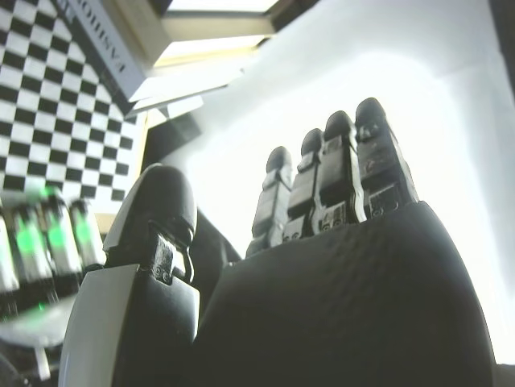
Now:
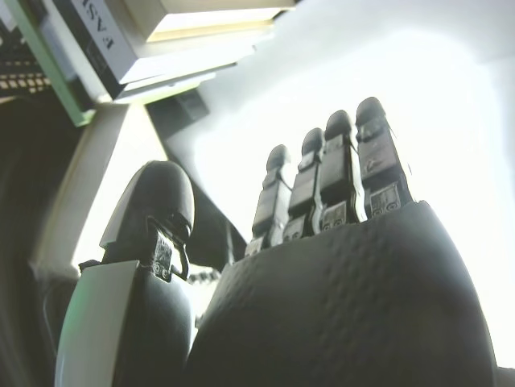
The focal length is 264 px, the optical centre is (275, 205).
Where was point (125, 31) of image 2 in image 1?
[135, 57]
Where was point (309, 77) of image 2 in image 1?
[292, 96]
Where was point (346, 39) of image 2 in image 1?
[323, 61]
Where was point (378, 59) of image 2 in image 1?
[352, 77]
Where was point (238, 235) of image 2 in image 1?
[233, 251]
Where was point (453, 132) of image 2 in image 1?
[424, 138]
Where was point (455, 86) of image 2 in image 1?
[422, 97]
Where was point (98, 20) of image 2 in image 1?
[112, 49]
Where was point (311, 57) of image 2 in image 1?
[293, 78]
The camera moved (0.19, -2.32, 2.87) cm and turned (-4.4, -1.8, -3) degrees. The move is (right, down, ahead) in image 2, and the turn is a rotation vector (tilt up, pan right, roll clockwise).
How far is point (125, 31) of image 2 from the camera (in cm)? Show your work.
Match in image 1: (135, 57)
Lens distortion: small
Corrected for the turn = (135, 57) rotated by (4.4, 1.8, 3) degrees = (148, 24)
Parallax in x = 148 - 125 = 23 px
Pixels from centre = 148 - 275 = -127 px
Depth = (focal length * move right - pixels from centre * move ahead) / parallax = (264 * 0.19 - (-127) * 2.87) / 23 = (50.16 - (-364.49)) / 23 = 414.65 / 23 = 18.0 cm
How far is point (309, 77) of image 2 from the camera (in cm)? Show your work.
Match in image 1: (292, 96)
Lens distortion: small
Corrected for the turn = (292, 96) rotated by (4.4, 1.8, 3) degrees = (308, 72)
Parallax in y = 72 - 77 = -5 px, too small to triangulate
Estimated depth: about 45.0 cm
